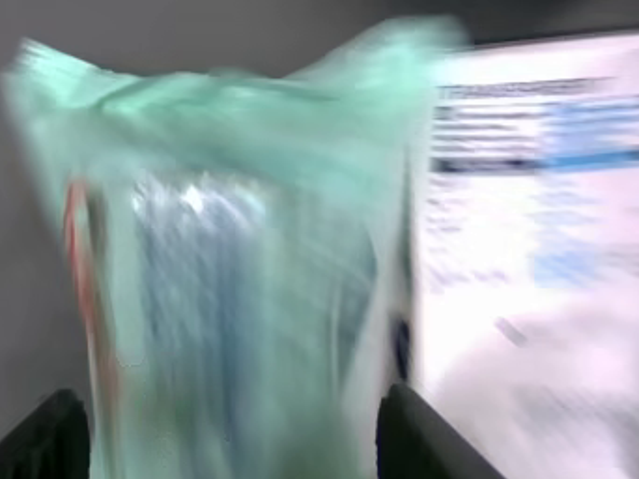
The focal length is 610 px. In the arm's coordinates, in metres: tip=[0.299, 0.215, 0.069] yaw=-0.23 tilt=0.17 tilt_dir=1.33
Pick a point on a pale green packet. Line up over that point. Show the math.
Pale green packet: at (219, 225)
Where the gripper would land: (233, 308)
Gap right in the image ≈ -0.002 m
Gap up in the image ≈ 0.019 m
Image right, in the arm's axes = (cos(yaw), sin(yaw)) = (cos(-0.23), sin(-0.23)) = (0.974, -0.228)
Image up, in the arm's axes = (-sin(yaw), cos(yaw)) = (0.228, 0.974)
Move = gap right × image right + gap up × image up = -0.002 × (0.974, -0.228) + 0.019 × (0.228, 0.974) = (0.002, 0.019) m
New position = tip + move = (0.299, 0.215) + (0.002, 0.019) = (0.301, 0.234) m
Distance to move = √(0.002² + 0.019²) = 0.019 m
Lined up to begin with (within 0.02 m)? 0.019 < 0.02, so yes
